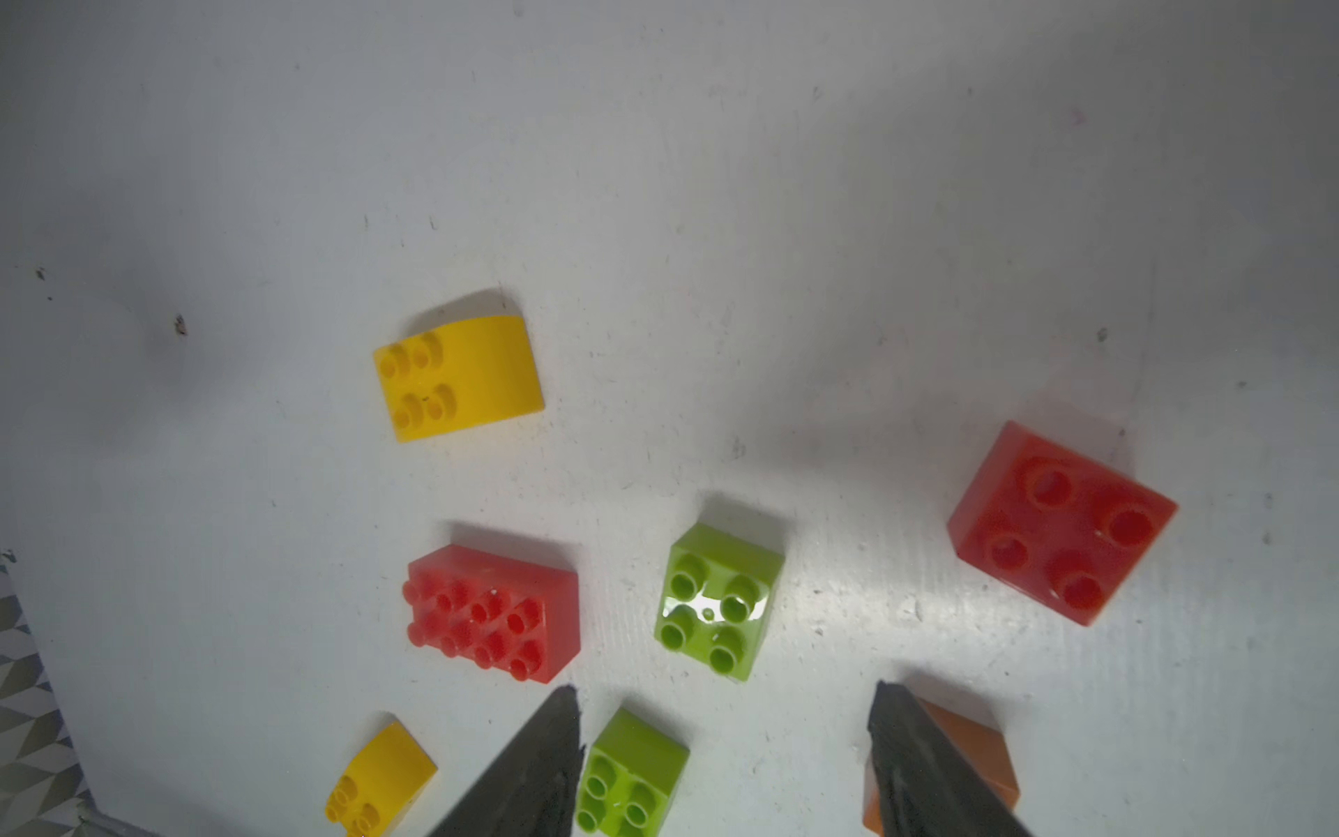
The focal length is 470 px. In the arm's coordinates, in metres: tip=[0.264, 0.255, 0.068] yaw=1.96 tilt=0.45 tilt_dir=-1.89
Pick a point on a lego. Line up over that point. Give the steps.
Lego: pixel (717, 602)
Where the gripper would land: (760, 599)
Offset right in the image ≈ -0.012 m
Offset up in the image ≈ -0.004 m
Image right, in the arm's axes = (cos(yaw), sin(yaw)) = (cos(1.96), sin(1.96)) = (-0.379, 0.925)
Image up, in the arm's axes = (-sin(yaw), cos(yaw)) = (-0.925, -0.379)
Move = offset right * image right + offset up * image up = -0.012 * (-0.379, 0.925) + (-0.004) * (-0.925, -0.379) = (0.008, -0.010) m
New position = tip + move = (0.264, 0.255) + (0.008, -0.010) = (0.272, 0.245) m
Distance to move = sqrt(0.008^2 + (-0.010)^2) = 0.013 m
Lined up to begin with (within 0.02 m)? 0.013 < 0.02, so yes
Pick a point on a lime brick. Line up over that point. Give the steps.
Lime brick: pixel (628, 775)
Where the gripper would land: (760, 599)
Offset right in the image ≈ -0.044 m
Offset up in the image ≈ -0.071 m
Image right, in the arm's axes = (cos(yaw), sin(yaw)) = (cos(1.96), sin(1.96)) = (-0.379, 0.925)
Image up, in the arm's axes = (-sin(yaw), cos(yaw)) = (-0.925, -0.379)
Move = offset right * image right + offset up * image up = -0.044 * (-0.379, 0.925) + (-0.071) * (-0.925, -0.379) = (0.082, -0.014) m
New position = tip + move = (0.264, 0.255) + (0.082, -0.014) = (0.346, 0.241) m
Distance to move = sqrt(0.082^2 + (-0.014)^2) = 0.083 m
Lined up to begin with (within 0.02 m)? 0.083 >= 0.02, so no
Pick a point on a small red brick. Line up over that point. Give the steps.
Small red brick: pixel (1060, 522)
Where the gripper would land: (760, 599)
Offset right in the image ≈ 0.066 m
Offset up in the image ≈ 0.031 m
Image right, in the arm's axes = (cos(yaw), sin(yaw)) = (cos(1.96), sin(1.96)) = (-0.379, 0.925)
Image up, in the arm's axes = (-sin(yaw), cos(yaw)) = (-0.925, -0.379)
Move = offset right * image right + offset up * image up = 0.066 * (-0.379, 0.925) + 0.031 * (-0.925, -0.379) = (-0.054, 0.049) m
New position = tip + move = (0.264, 0.255) + (-0.054, 0.049) = (0.210, 0.304) m
Distance to move = sqrt((-0.054)^2 + 0.049^2) = 0.073 m
Lined up to begin with (within 0.02 m)? 0.073 >= 0.02, so no
